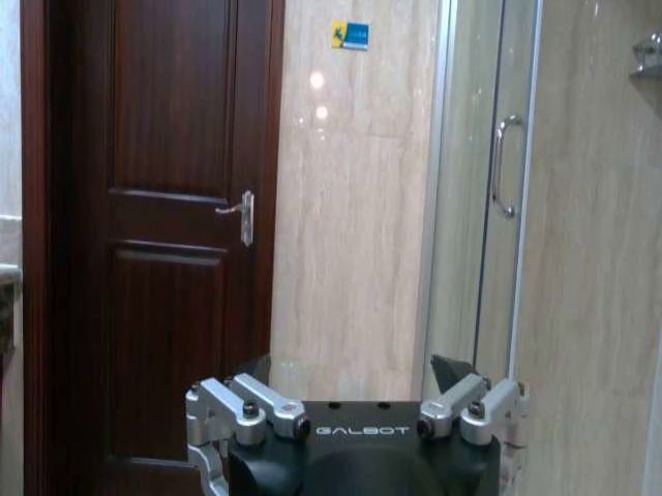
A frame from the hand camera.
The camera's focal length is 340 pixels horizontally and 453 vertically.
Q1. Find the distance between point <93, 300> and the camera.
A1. Its depth is about 1.25 m.

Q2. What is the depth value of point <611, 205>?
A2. Point <611, 205> sits about 1.24 m away.

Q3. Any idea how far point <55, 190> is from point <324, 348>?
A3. Roughly 1.02 m in a straight line.

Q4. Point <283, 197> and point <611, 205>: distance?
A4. roughly 1.21 m

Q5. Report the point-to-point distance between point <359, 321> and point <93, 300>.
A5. Just about 1.00 m.

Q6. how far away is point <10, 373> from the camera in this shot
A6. 1.16 m from the camera.

